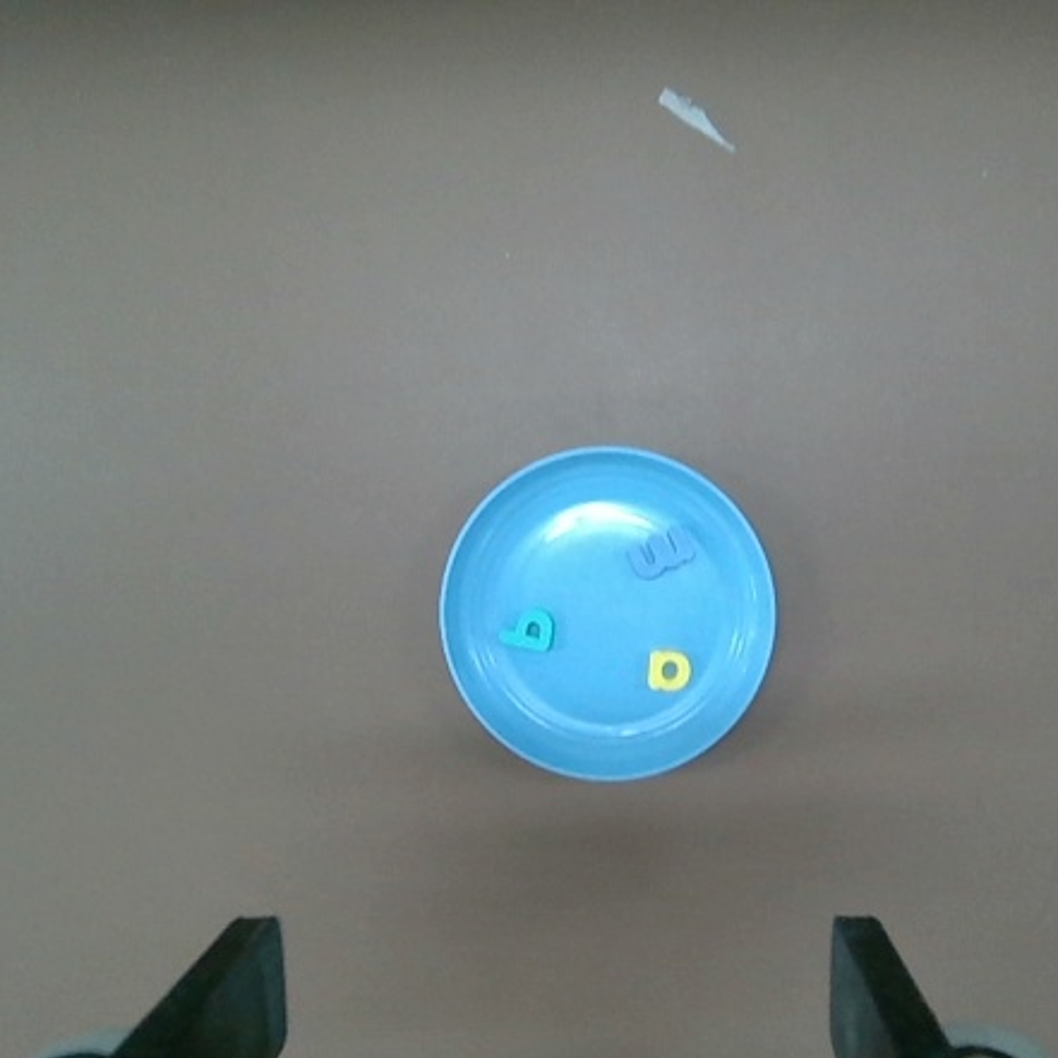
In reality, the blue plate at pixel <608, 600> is 19.6 centimetres wide.
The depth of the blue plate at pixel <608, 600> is 56.7 centimetres.
